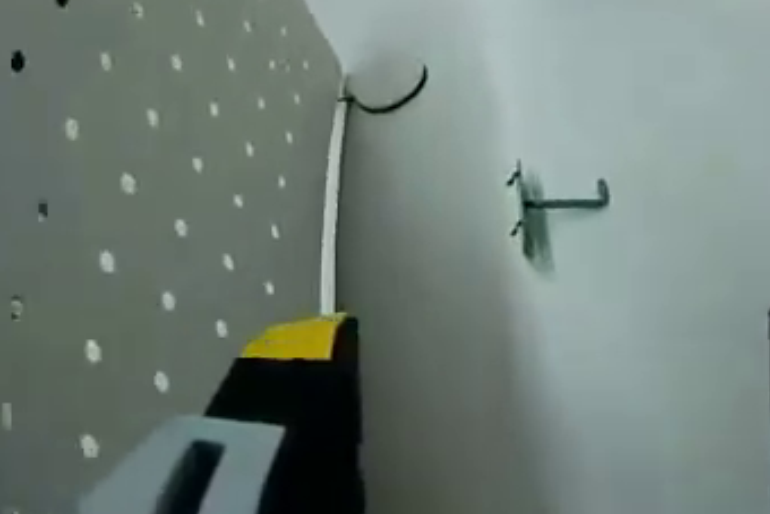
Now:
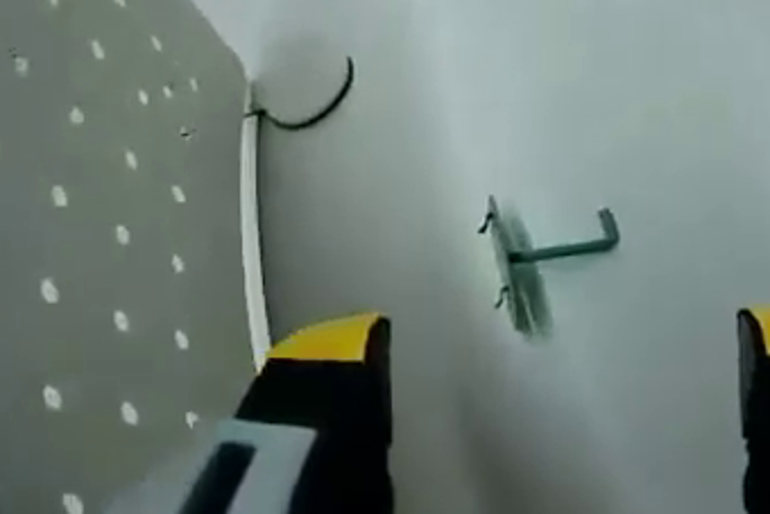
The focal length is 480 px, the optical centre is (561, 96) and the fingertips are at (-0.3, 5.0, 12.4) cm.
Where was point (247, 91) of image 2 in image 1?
[341, 82]
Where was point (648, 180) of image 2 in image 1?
[651, 170]
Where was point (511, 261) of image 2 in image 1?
[526, 206]
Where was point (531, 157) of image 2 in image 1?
[559, 138]
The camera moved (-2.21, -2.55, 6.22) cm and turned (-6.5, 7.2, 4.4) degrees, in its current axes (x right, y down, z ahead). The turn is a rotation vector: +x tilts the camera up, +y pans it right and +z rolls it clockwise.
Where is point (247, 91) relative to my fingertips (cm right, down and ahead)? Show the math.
Same point in image 1: (341, 82)
Lens distortion: large, but it mostly cancels out here
With the camera's turn undone = (341, 82) rotated by (6.5, -7.2, -4.4) degrees = (258, 45)
Parallax in y = 45 - 91 = -46 px
Pixels from centre = 45 - 96 = -51 px
Depth = (focal length * move down - pixels from centre * move ahead) / parallax = (480 * (-2.55) - (-51) * 6.22) / (-46) = (-1224 - (-317.22)) / (-46) = -906.78 / (-46) = 19.7 cm
Right of the camera ~ -15.3 cm
Down from the camera ~ -0.2 cm
From the fingertips = (right, down, depth) - fingertips = (-15.3, -0.2, 19.7) - (-0.3, 5.0, 12.4) = (-15.0, -5.2, 7.3) cm
Would the fingertips close on that exact spot? no
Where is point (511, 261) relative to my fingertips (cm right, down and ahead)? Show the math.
Same point in image 1: (526, 206)
Lens distortion: small
With the camera's turn undone = (526, 206) rotated by (6.5, -7.2, -4.4) degrees = (472, 156)
Parallax in y = 156 - 261 = -105 px
Pixels from centre = 156 - 96 = 60 px
Depth = (focal length * move down - pixels from centre * move ahead) / parallax = (480 * (-2.55) - 60 * 6.22) / (-105) = (-1224 - 373.2) / (-105) = -1597.2 / (-105) = 15.2 cm
Right of the camera ~ -1.7 cm
Down from the camera ~ 5.4 cm
From the fingertips = (right, down, depth) - fingertips = (-1.7, 5.4, 15.2) - (-0.3, 5.0, 12.4) = (-1.4, 0.4, 2.8) cm
Would the fingertips close on that exact spot? no
